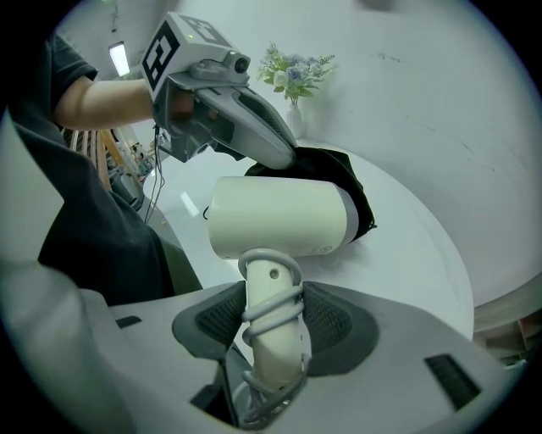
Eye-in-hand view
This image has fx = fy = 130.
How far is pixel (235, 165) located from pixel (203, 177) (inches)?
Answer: ~3.9 in.
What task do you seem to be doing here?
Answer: Putting a hair dryer into or out of a black bag
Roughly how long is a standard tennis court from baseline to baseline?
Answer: A standard tennis court is about 23.8 metres (78 feet) long.
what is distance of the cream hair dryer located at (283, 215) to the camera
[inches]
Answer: ~3.9 in.
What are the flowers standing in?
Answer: A white vase
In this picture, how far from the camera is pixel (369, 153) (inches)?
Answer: ~13.3 in.
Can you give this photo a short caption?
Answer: Gripper holding a cream hair dryer
